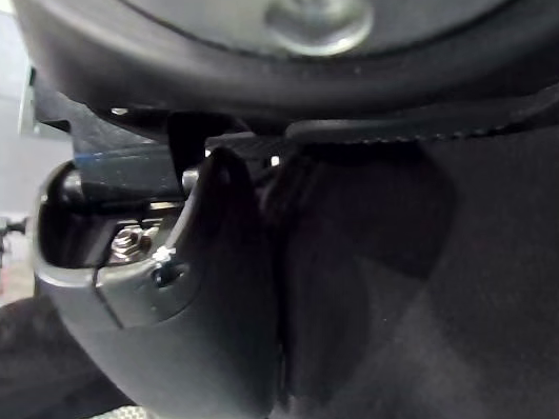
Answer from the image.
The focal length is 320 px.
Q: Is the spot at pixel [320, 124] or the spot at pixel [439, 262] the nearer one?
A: The spot at pixel [320, 124] is nearer.
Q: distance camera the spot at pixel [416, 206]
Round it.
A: About 10 cm.
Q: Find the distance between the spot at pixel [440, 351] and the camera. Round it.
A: Around 10 cm.
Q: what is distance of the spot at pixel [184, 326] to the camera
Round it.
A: Estimated at 7 cm.
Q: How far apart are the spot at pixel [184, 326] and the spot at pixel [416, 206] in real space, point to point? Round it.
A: They're about 8 cm apart.
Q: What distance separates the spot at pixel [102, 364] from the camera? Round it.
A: About 8 cm.
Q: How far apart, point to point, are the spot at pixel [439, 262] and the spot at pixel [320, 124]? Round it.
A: Looks like 6 cm.
